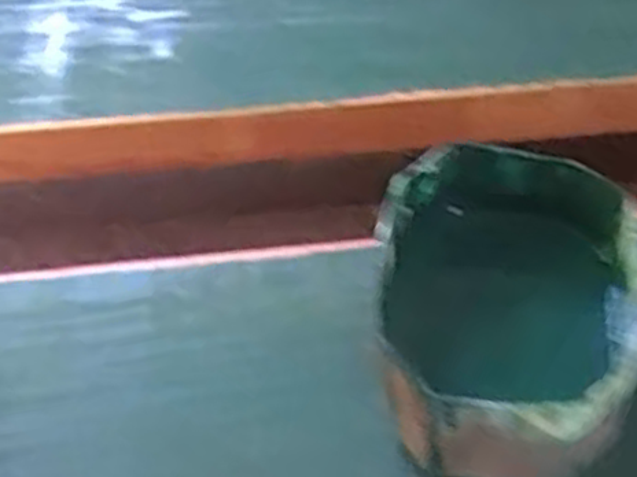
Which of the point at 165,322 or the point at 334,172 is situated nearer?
the point at 165,322

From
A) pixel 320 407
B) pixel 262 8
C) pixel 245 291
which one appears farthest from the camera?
pixel 262 8

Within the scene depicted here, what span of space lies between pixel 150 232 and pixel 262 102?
0.620 feet

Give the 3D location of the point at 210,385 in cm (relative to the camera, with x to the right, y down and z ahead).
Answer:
(-6.7, 9.2, 58.8)

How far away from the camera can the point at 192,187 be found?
89.2cm

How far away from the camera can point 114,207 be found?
0.874 m

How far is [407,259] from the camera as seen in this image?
0.644 metres

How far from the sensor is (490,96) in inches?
29.08

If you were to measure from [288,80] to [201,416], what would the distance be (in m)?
0.316

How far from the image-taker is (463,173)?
2.006 feet

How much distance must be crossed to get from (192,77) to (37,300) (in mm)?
235

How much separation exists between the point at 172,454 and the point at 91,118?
0.315m

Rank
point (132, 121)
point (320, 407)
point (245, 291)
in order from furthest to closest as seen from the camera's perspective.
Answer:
point (132, 121) > point (245, 291) > point (320, 407)

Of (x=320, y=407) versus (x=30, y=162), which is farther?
(x=30, y=162)

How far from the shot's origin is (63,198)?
87.0 centimetres

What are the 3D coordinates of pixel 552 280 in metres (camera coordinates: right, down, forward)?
(0.149, 0.027, 0.610)

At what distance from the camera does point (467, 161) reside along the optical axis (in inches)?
23.84

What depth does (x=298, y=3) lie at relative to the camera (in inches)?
33.63

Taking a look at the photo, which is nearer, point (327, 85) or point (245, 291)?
point (245, 291)

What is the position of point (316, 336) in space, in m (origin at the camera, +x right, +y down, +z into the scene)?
(-0.002, 0.063, 0.606)

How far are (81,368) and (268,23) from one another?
37.2 cm

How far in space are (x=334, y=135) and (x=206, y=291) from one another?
0.203 m

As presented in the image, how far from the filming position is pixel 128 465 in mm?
558
